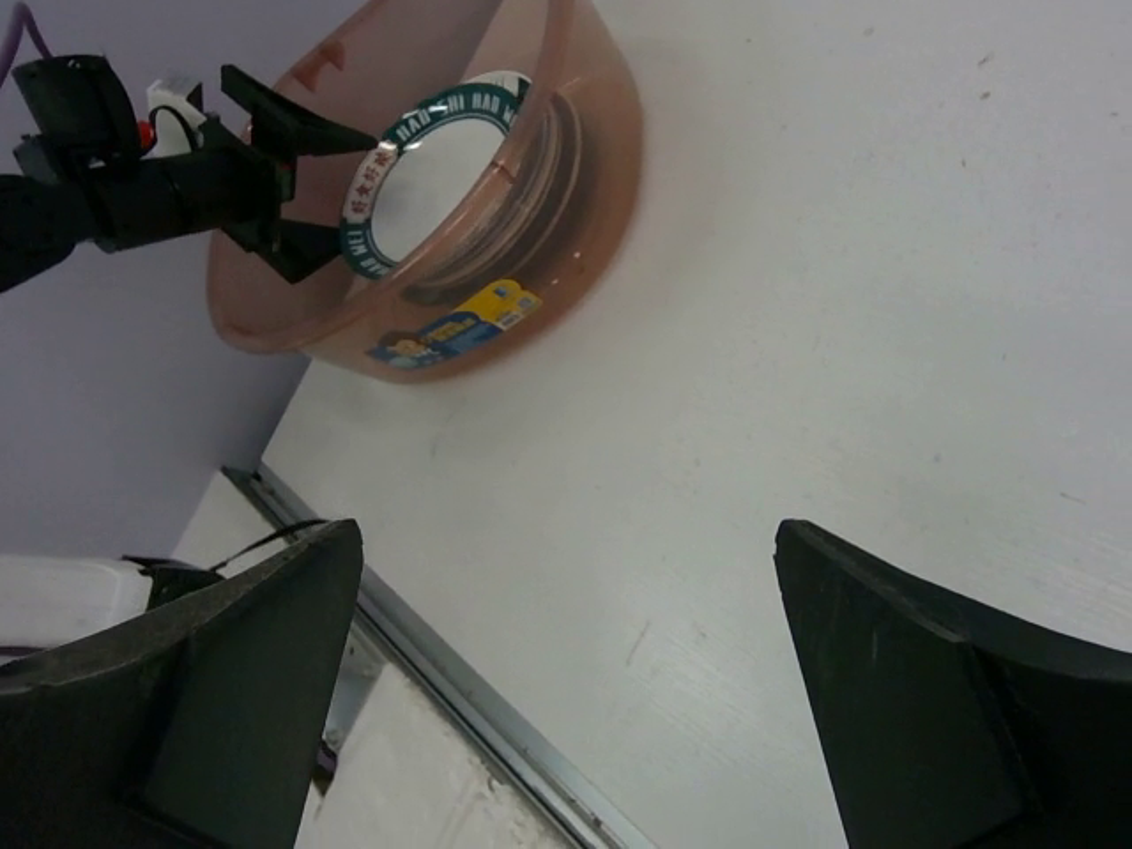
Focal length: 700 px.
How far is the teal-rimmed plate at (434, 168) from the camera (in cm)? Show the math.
Physical size ≈ 20.9 cm
Edges: (348, 260), (499, 71)
Size in pixels = √((499 − 348)² + (260 − 71)²) = 242 px
Distance = focal length × physical size ÷ size in pixels = 700 × 20.9 ÷ 242 = 60.5 cm
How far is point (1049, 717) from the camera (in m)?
0.065
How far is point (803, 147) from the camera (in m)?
0.476
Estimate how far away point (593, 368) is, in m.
0.530
